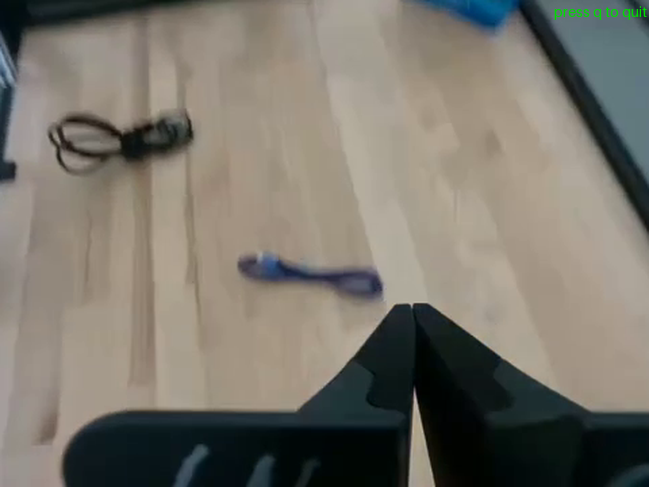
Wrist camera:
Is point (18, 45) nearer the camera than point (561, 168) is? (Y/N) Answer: N
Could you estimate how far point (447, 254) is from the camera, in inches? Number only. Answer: 17.8
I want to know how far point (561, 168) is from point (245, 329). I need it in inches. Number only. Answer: 15.4
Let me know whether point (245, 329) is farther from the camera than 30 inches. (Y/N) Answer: N
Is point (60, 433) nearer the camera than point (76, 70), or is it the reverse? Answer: point (60, 433)
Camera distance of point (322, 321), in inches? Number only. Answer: 17.3
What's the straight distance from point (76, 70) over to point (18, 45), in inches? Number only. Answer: 4.4
